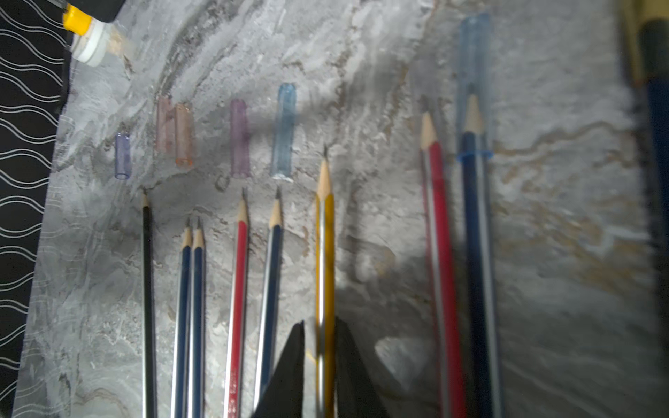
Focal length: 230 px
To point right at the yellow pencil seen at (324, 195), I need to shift 0.1 cm to the left and 4.4 cm up.
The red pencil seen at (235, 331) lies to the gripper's left.
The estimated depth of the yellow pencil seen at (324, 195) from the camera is 10.6 cm.
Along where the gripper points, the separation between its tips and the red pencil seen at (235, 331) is 2.1 cm.
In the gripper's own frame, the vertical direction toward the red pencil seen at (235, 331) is down.
